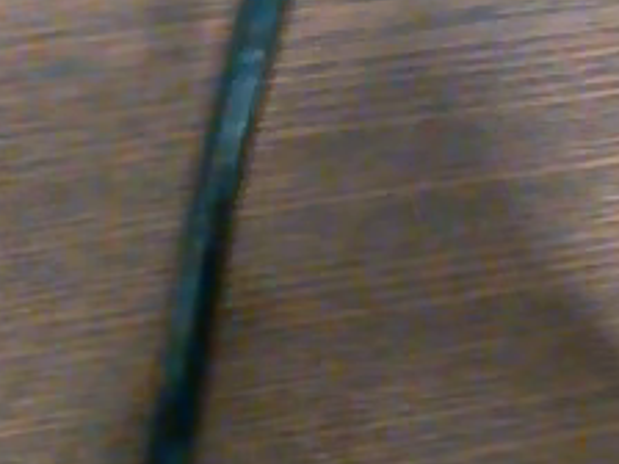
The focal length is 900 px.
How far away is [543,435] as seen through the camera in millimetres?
114

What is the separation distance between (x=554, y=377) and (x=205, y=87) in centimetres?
5.9

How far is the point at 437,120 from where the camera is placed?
0.12m

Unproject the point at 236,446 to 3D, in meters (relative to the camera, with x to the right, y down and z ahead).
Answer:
(-0.009, 0.027, 0.113)

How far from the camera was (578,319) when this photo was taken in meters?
0.12

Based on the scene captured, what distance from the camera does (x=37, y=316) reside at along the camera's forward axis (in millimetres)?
115

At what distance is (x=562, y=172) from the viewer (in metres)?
0.12

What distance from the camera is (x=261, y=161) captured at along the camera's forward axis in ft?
0.39

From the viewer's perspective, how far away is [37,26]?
0.12 m

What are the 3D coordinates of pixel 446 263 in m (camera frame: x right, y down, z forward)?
(0.018, 0.004, 0.117)

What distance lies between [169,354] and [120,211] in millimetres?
19

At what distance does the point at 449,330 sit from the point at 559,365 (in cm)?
1.6

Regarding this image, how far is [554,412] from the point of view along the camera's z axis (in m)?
0.11

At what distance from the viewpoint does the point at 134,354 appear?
0.376 ft

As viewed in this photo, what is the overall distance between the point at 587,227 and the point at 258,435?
0.168 ft

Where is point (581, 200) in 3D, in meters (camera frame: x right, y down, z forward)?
(0.037, -0.004, 0.119)
